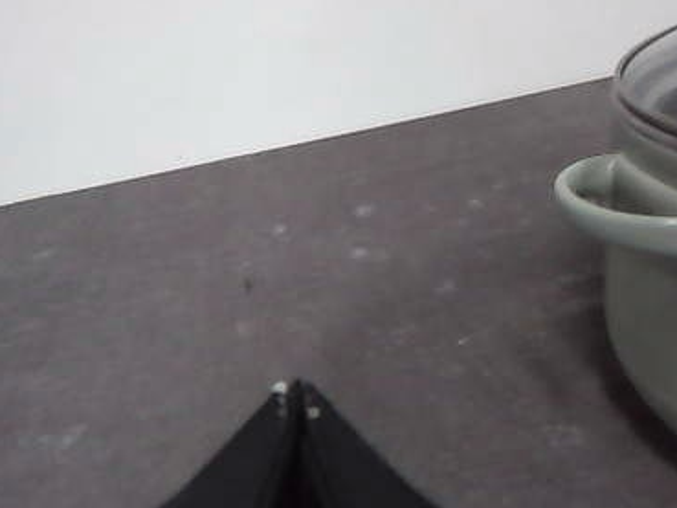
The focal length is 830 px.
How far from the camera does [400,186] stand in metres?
0.644

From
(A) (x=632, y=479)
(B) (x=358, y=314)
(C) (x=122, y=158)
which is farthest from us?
(C) (x=122, y=158)

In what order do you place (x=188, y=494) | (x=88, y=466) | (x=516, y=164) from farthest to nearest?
(x=516, y=164)
(x=88, y=466)
(x=188, y=494)

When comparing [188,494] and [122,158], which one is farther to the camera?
[122,158]

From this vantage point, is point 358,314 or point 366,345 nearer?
point 366,345

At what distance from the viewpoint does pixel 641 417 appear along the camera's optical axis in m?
0.366

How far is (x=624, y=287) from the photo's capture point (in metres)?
0.333

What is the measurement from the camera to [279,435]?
0.111m

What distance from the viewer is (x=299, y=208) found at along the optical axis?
0.639 m

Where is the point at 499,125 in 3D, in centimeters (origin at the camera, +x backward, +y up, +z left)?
(-73.2, 11.2, -14.0)

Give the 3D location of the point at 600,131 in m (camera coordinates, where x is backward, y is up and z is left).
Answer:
(-0.682, 0.099, -0.210)

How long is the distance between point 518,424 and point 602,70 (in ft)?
1.727

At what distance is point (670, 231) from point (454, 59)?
54.3cm

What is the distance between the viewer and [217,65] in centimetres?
74.0

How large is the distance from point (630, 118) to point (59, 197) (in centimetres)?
57.7

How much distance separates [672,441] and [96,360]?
0.305m

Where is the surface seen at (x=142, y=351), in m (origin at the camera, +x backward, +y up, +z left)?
(-0.481, -0.057, 0.114)

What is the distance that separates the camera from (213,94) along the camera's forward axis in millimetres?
750

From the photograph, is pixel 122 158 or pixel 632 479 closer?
pixel 632 479

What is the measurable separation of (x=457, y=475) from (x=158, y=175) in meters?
0.498

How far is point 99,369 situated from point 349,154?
337mm

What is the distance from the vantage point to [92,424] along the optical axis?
1.381 ft

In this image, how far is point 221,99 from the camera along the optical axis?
29.64 inches
